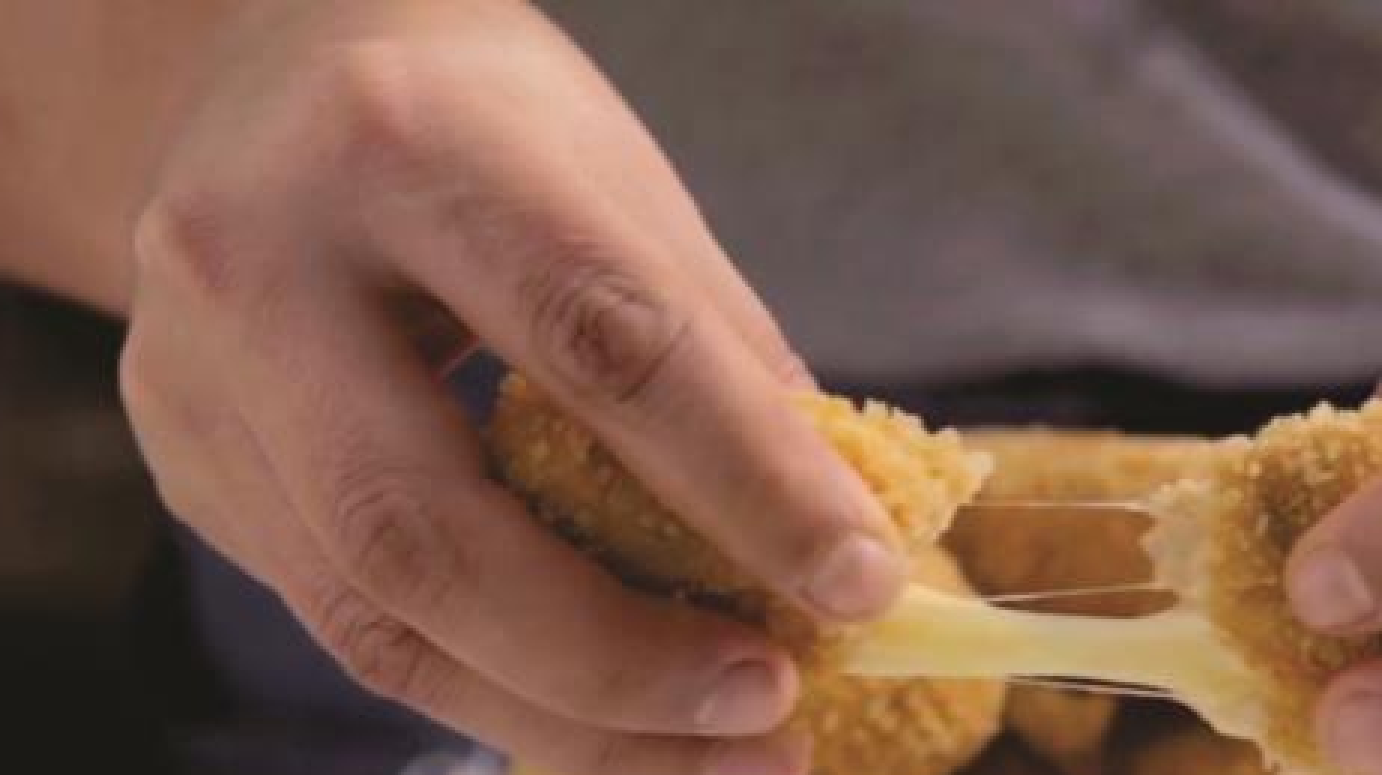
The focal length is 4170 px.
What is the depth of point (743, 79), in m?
0.69
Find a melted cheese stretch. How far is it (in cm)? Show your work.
Position in the image: (1060, 653)
Opposite edges: (860, 629), (1257, 680)
Apparent span = √((1257 - 860)² + (680 - 629)²) = 400 px
True span ≈ 5.0 cm
Depth = focal length × true span / apparent span = 4170 × 5.0 / 400 = 52.1 cm
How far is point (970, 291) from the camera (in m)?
0.70
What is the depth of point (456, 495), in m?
0.50
